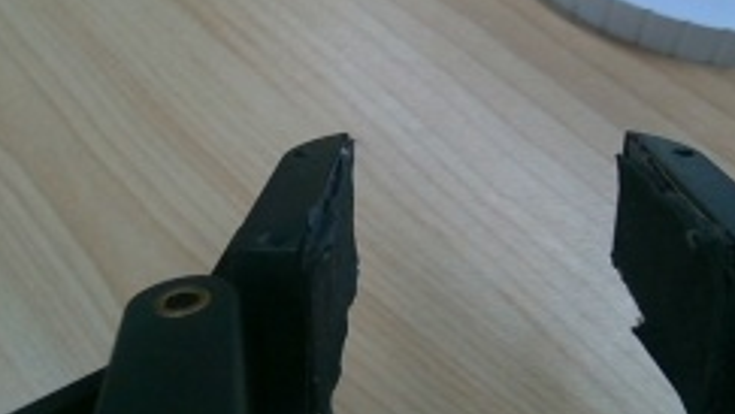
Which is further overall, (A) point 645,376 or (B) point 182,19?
(B) point 182,19

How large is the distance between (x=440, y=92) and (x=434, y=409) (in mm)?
83

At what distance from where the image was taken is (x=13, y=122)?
0.204 meters

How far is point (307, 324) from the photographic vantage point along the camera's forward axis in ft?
0.244

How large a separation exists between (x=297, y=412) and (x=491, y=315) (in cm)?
8.9

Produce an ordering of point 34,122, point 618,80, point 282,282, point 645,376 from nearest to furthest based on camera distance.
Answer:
point 282,282 → point 645,376 → point 618,80 → point 34,122

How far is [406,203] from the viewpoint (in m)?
0.172

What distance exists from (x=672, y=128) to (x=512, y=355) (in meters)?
0.073

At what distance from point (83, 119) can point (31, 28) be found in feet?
0.141

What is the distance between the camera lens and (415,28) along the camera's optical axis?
0.624 ft

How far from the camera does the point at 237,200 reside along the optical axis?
0.594 feet

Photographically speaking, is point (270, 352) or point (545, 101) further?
point (545, 101)

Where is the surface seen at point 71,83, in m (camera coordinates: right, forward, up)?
(-0.089, 0.206, 0.038)

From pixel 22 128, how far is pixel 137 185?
4.5 cm

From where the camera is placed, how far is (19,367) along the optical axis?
176 mm

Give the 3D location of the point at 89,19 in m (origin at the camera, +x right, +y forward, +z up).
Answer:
(-0.088, 0.214, 0.060)

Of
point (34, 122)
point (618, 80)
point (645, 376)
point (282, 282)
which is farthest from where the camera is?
point (34, 122)

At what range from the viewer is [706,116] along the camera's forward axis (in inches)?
6.47

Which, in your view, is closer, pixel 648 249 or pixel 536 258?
pixel 648 249

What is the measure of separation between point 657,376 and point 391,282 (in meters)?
0.065

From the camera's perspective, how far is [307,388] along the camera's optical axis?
0.251 ft

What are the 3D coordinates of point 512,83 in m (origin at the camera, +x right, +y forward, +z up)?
(0.041, 0.178, 0.035)

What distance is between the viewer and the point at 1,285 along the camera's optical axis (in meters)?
0.185
